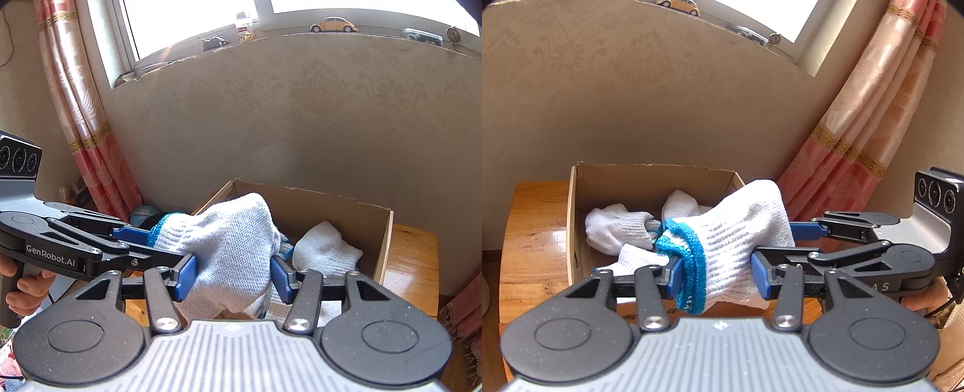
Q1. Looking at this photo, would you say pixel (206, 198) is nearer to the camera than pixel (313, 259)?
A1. no

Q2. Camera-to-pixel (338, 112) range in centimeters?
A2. 45.7cm

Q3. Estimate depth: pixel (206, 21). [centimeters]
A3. 55.0cm

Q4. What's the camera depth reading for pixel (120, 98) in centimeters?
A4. 81.3cm

